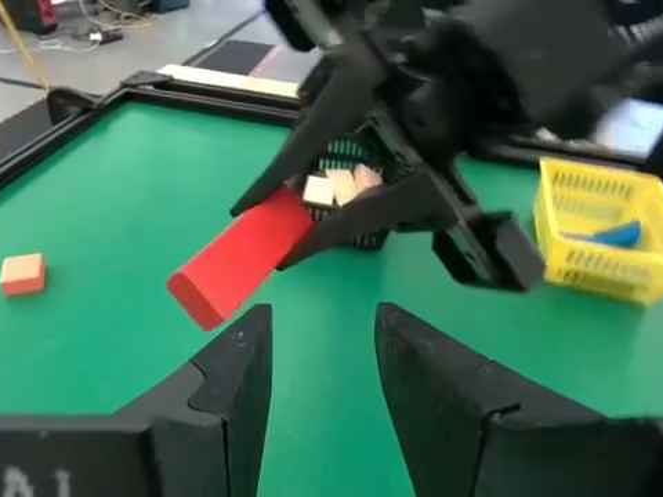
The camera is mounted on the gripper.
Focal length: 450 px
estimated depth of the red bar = 16.7 cm
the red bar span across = 2.4 cm
